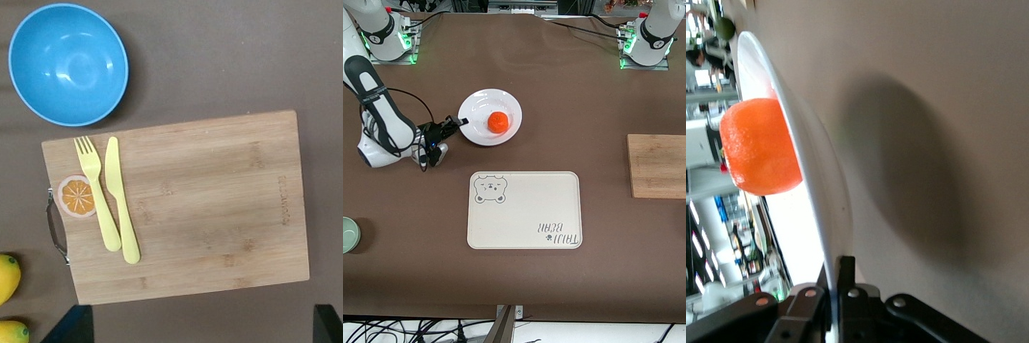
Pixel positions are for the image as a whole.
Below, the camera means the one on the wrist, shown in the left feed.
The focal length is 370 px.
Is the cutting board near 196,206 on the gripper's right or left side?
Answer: Going by the photo, left.
